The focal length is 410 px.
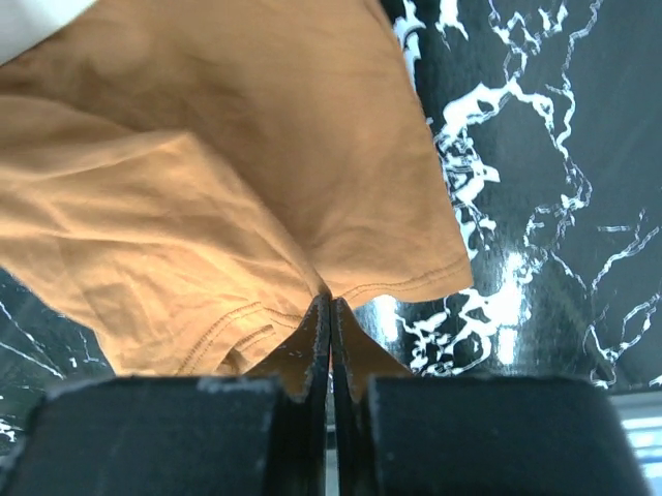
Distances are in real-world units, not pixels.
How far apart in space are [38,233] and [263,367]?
0.489 feet

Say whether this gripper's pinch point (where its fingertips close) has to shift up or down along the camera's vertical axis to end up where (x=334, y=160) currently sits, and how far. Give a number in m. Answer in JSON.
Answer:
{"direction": "up", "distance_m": 0.058}

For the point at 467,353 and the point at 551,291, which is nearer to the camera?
the point at 551,291

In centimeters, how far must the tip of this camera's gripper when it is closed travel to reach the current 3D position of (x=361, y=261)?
4.9

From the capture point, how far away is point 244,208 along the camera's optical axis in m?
0.173

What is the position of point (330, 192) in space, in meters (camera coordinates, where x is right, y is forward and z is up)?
(-0.002, 0.178, 0.026)

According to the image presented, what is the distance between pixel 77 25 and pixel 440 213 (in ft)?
0.516

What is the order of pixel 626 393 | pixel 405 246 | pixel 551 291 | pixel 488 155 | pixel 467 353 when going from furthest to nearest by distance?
pixel 626 393 → pixel 467 353 → pixel 551 291 → pixel 405 246 → pixel 488 155

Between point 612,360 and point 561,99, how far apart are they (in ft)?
0.600

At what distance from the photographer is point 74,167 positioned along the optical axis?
0.159m

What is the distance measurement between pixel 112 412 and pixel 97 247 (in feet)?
0.573

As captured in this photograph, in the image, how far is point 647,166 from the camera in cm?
17.4

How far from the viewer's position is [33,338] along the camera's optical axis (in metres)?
0.242

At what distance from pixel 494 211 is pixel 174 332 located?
16.8cm

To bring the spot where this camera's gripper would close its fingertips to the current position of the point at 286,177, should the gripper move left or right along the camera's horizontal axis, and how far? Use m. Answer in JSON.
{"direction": "left", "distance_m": 0.019}

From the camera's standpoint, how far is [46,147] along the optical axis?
15.7 cm

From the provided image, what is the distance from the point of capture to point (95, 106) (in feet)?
0.509

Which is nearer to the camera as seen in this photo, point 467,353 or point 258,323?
point 258,323

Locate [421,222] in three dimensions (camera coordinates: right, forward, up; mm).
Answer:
(40, 186, 14)

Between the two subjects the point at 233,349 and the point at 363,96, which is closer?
the point at 363,96

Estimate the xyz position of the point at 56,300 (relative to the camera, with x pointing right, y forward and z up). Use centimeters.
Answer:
(-13.2, 19.0, -2.3)

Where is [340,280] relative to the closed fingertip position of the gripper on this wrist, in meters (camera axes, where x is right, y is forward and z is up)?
(0.005, 0.049, 0.006)

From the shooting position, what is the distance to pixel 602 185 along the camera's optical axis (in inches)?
7.07

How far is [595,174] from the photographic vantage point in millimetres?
176

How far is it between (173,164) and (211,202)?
0.021 metres

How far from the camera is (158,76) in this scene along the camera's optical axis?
5.95 inches

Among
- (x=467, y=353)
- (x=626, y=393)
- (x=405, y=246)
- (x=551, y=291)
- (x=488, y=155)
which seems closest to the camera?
(x=488, y=155)
